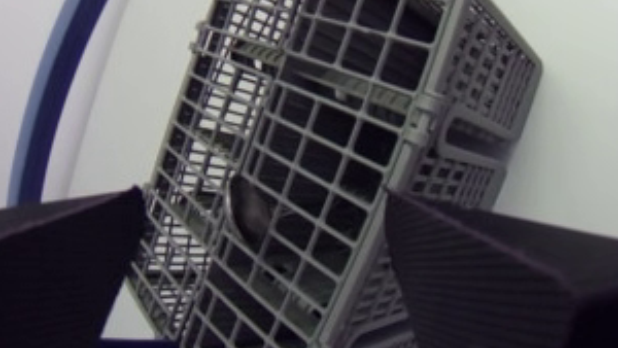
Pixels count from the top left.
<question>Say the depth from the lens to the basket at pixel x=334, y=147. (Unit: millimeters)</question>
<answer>That's 173 millimeters.</answer>
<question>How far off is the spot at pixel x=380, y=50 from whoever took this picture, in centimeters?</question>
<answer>I'd say 17.5 centimeters.</answer>
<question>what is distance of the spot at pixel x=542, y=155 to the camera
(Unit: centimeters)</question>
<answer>23.2 centimeters from the camera.</answer>
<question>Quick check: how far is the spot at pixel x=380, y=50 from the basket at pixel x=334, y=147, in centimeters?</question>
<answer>My estimate is 4.2 centimeters.</answer>
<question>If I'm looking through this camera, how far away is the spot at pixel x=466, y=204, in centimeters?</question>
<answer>I'd estimate 21.8 centimeters.</answer>
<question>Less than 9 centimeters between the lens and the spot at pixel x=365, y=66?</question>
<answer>No</answer>
